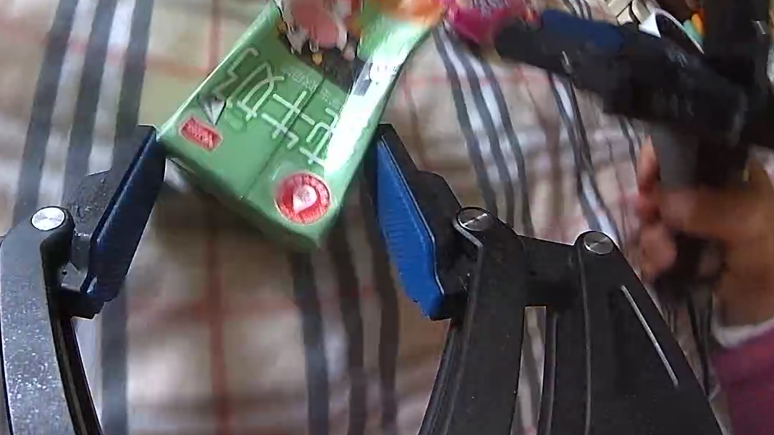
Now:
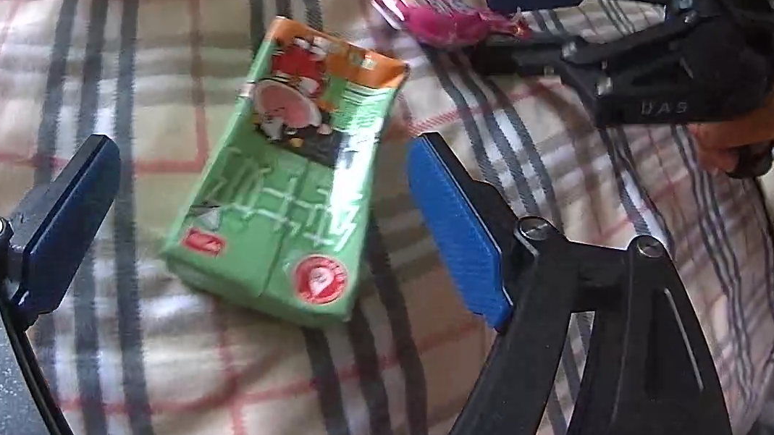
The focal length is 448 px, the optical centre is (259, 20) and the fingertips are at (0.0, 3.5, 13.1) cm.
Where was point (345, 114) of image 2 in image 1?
[370, 43]
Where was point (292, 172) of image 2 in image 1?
[304, 86]
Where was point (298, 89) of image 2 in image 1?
[331, 9]
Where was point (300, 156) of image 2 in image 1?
[317, 72]
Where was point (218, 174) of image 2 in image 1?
[230, 70]
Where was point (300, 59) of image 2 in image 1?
out of view
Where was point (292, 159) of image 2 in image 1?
[308, 74]
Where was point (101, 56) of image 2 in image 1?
out of view
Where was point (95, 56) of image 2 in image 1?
out of view
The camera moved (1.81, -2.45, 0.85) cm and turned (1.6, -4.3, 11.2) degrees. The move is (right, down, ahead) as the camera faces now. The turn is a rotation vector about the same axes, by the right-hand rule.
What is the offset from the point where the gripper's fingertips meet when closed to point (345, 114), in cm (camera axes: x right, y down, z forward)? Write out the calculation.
Same point in image 1: (370, 43)
Lens distortion: small
With the camera's turn undone = (370, 43) rotated by (-1.6, 4.3, -11.2) degrees = (410, 30)
Disparity in y = 30 - 114 = -84 px
Pixels from centre = 30 - 20 = 10 px
Depth = (focal length · move down - pixels from centre · move ahead) / disparity = (448 · (-2.45) - 10 · 0.85) / (-84) = (-1097.6 - 8.5) / (-84) = -1106.1 / (-84) = 13.2 cm
Right of the camera = (x - centre x) · depth / focal length = (345 - 259) · 13.2 / 448 = 2.5 cm
Down from the camera = (y - centre y) · depth / focal length = (114 - 20) · 13.2 / 448 = 2.8 cm
From the fingertips = (right, down, depth) - fingertips = (2.5, 2.8, 13.2) - (0.0, 3.5, 13.1) = (2.5, -0.7, 0.1) cm
Would closing now pinch that exact spot? maybe
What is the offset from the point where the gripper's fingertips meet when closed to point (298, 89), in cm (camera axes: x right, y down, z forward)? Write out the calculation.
Same point in image 1: (331, 9)
Lens distortion: small
With the camera's turn undone = (331, 9) rotated by (-1.6, 4.3, -11.2) degrees = (363, 4)
Disparity in y = 4 - 89 = -85 px
Pixels from centre = 4 - 20 = -16 px
Depth = (focal length · move down - pixels from centre · move ahead) / disparity = (448 · (-2.45) - (-16) · 0.85) / (-85) = (-1097.6 - (-13.6)) / (-85) = -1084 / (-85) = 12.8 cm
Right of the camera = (x - centre x) · depth / focal length = (298 - 259) · 12.8 / 448 = 1.1 cm
Down from the camera = (y - centre y) · depth / focal length = (89 - 20) · 12.8 / 448 = 2.0 cm
From the fingertips = (right, down, depth) - fingertips = (1.1, 2.0, 12.8) - (0.0, 3.5, 13.1) = (1.1, -1.5, -0.3) cm
Would closing now pinch that exact spot? maybe
